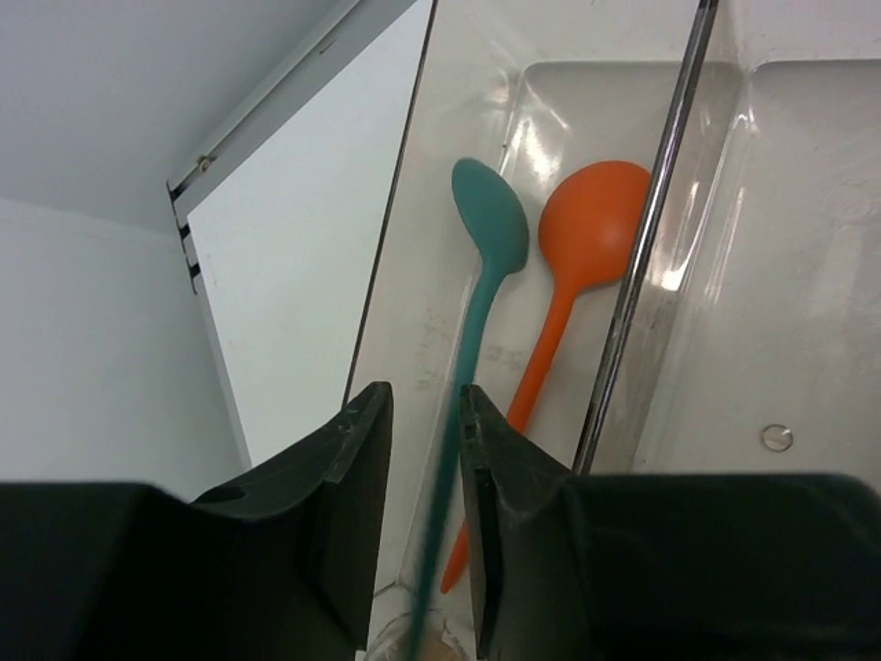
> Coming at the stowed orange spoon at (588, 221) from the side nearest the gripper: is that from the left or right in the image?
left
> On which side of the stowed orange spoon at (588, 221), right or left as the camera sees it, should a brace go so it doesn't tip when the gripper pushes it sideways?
right
